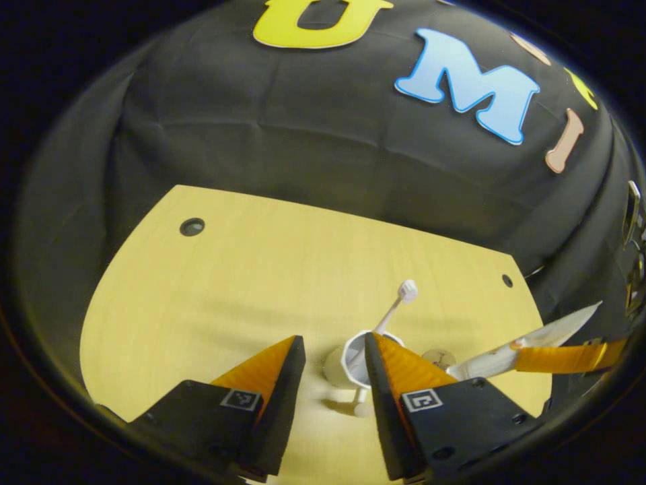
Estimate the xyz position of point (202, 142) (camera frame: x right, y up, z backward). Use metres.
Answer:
(-0.359, 0.335, -0.494)

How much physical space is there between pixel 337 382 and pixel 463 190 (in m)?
0.67

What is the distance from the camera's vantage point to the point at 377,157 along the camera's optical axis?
524 millimetres

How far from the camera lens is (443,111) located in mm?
397

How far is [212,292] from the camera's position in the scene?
12.45 inches

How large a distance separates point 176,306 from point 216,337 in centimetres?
9.4

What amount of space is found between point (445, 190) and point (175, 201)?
78.9 cm

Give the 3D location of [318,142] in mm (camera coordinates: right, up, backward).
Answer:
(-14, 300, -509)

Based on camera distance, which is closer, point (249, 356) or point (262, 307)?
point (249, 356)

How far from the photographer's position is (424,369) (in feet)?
0.28

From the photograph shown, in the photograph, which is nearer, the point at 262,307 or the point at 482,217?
the point at 262,307

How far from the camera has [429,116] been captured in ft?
1.37

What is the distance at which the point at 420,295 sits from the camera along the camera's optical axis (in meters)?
0.40

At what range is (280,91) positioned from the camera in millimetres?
408

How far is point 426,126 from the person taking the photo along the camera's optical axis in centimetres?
44.0

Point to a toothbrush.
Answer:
(396,306)

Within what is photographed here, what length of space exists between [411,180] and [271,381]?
619 mm
